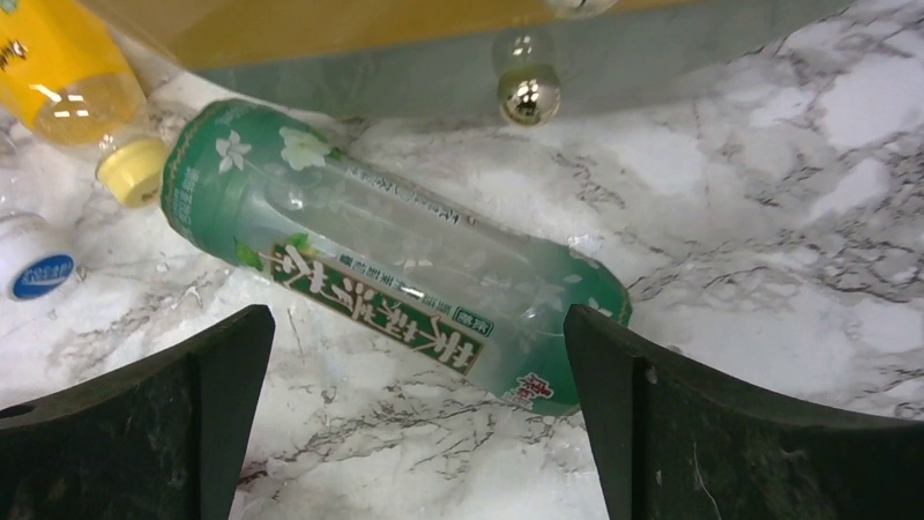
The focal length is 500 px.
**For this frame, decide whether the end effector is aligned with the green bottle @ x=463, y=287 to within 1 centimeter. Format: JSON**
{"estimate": false}

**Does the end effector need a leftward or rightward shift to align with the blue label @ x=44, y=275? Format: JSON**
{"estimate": "left"}

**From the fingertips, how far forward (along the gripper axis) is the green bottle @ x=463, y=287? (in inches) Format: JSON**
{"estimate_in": 0.8}

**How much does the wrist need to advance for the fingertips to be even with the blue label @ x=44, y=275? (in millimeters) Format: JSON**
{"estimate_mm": 47}

